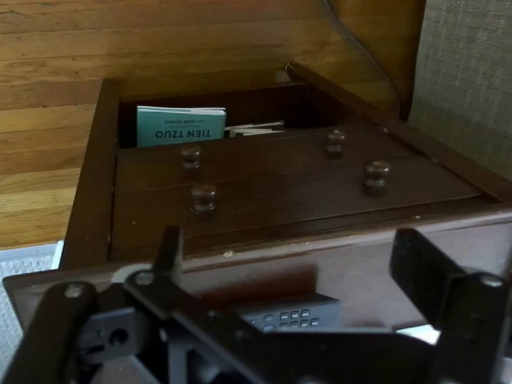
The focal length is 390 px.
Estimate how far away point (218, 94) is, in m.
0.77
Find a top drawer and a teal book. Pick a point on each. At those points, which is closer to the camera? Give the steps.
Top drawer: at (288, 197), depth ≈ 40.9 cm
Teal book: at (181, 127), depth ≈ 71.9 cm
Compare the depths: 40.9 < 71.9
Answer: top drawer
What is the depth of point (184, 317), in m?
0.09
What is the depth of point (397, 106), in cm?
103.7
